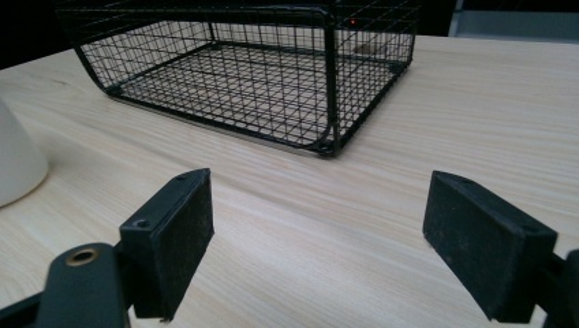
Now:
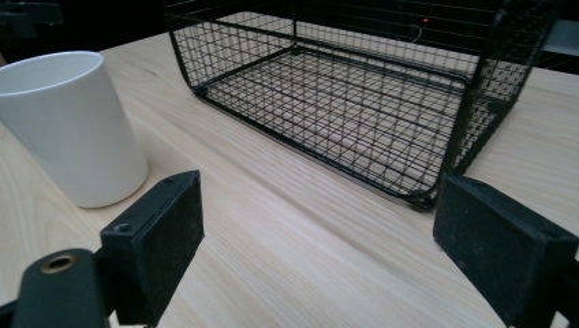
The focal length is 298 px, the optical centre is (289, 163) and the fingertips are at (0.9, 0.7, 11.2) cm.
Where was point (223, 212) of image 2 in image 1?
[131, 191]
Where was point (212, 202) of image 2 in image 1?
[121, 185]
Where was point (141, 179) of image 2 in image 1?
[39, 178]
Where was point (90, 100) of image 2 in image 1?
out of view
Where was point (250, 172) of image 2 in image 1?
[162, 153]
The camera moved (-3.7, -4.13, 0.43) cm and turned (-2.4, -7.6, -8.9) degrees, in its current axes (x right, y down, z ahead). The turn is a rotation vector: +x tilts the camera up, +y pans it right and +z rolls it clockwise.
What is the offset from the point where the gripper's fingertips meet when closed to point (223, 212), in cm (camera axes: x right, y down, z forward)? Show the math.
Match in image 1: (131, 191)
Lens distortion: small
Corrected for the turn = (131, 191) rotated by (2.4, 7.6, 8.9) degrees = (177, 157)
Disparity in y = 157 - 212 = -55 px
Pixels from centre = 157 - 163 = -6 px
Depth = (focal length * move down - pixels from centre * move ahead) / disparity = (298 * (-4.13) - (-6) * 0.43) / (-55) = (-1230.74 - (-2.58)) / (-55) = -1228.16 / (-55) = 22.3 cm
Right of the camera = (x - centre x) * depth / focal length = (223 - 289) * 22.3 / 298 = -4.9 cm
Down from the camera = (y - centre y) * depth / focal length = (212 - 163) * 22.3 / 298 = 3.7 cm
From the fingertips = (right, down, depth) - fingertips = (-4.9, 3.7, 22.3) - (0.9, 0.7, 11.2) = (-5.8, 3.0, 11.1) cm
If I closed now, would that point be between the fingertips? no
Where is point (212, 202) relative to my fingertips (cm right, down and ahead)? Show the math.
Match in image 1: (121, 185)
Lens distortion: small
Corrected for the turn = (121, 185) rotated by (2.4, 7.6, 8.9) degrees = (169, 150)
Disparity in y = 150 - 202 = -52 px
Pixels from centre = 150 - 163 = -13 px
Depth = (focal length * move down - pixels from centre * move ahead) / disparity = (298 * (-4.13) - (-13) * 0.43) / (-52) = (-1230.74 - (-5.59)) / (-52) = -1225.15 / (-52) = 23.6 cm
Right of the camera = (x - centre x) * depth / focal length = (212 - 289) * 23.6 / 298 = -6.1 cm
Down from the camera = (y - centre y) * depth / focal length = (202 - 163) * 23.6 / 298 = 3.1 cm
From the fingertips = (right, down, depth) - fingertips = (-6.1, 3.1, 23.6) - (0.9, 0.7, 11.2) = (-7.0, 2.4, 12.4) cm
If I closed now, would that point be between the fingertips? no
